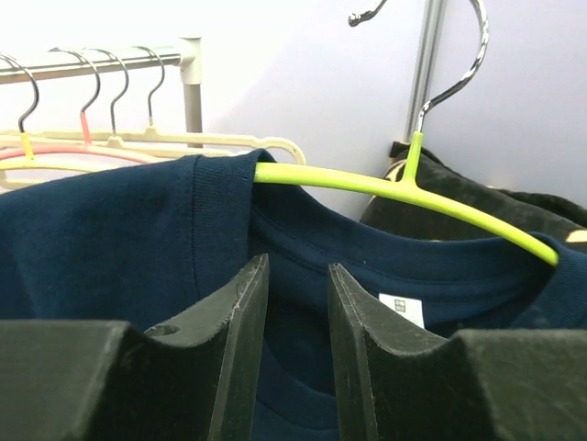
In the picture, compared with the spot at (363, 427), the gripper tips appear higher.
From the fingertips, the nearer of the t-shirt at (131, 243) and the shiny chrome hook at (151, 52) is the t-shirt.
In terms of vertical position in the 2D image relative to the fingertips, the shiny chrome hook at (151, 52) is further up.
